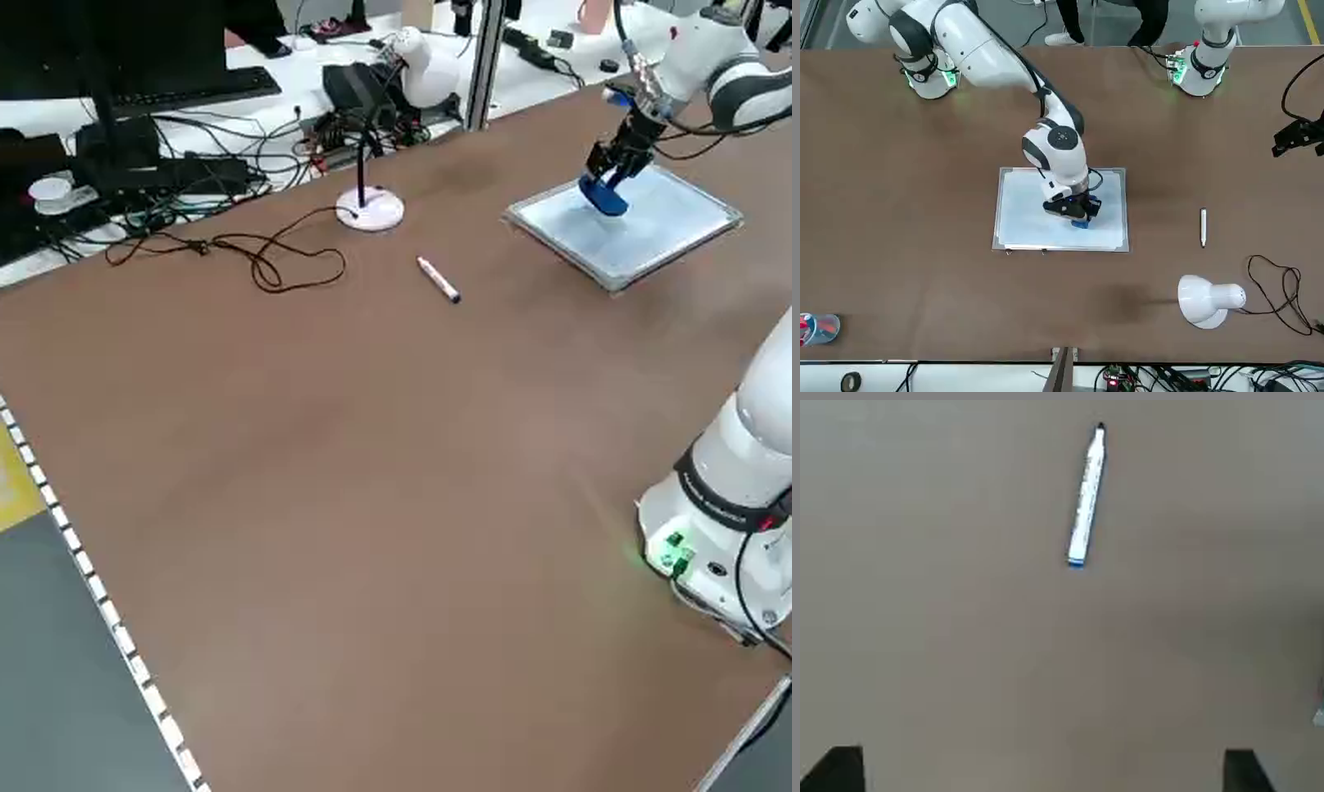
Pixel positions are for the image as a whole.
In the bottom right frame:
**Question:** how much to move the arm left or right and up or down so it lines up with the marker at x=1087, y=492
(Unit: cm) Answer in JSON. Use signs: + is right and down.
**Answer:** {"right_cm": 0.8, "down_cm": -6.0}

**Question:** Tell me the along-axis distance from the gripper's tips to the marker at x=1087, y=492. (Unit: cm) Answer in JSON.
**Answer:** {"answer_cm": 42.8}

